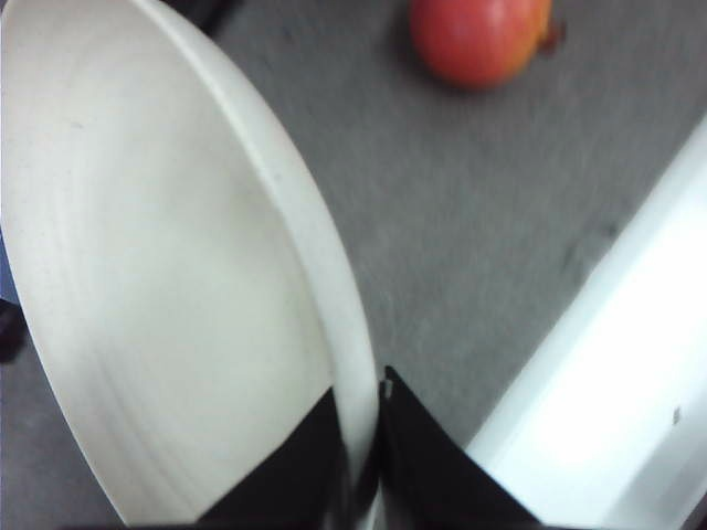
- From the camera, how far is the white plate at [166, 288] (m)?
= 0.172
- What's the distance to point [662, 425] from the camera position (m)?
= 0.296
- Estimate depth: point [228, 144]. In m, please.
= 0.131
- Which has the lower depth value, point [488, 208] or point [498, 50]?
= point [498, 50]
- Need depth of point [81, 317] from the camera. In m, please.
= 0.211
